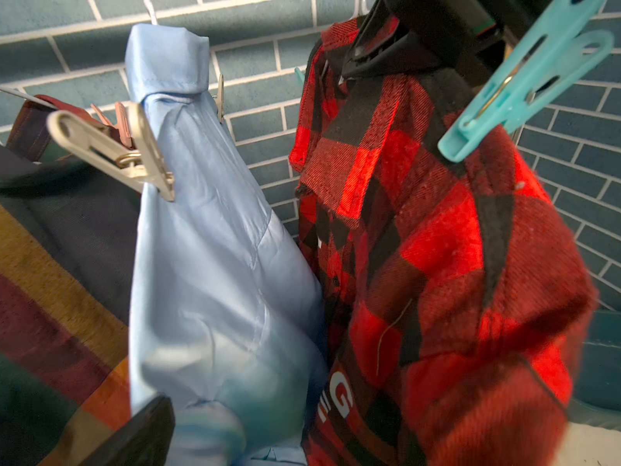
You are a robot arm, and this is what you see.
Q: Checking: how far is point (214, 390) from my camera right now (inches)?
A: 5.9 inches
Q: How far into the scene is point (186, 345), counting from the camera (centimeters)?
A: 12.6 centimeters
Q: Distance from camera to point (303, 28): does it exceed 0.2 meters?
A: yes
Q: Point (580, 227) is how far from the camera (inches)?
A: 21.1 inches
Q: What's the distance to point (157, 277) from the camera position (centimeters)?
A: 12.5 centimeters
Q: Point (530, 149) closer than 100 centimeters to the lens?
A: yes
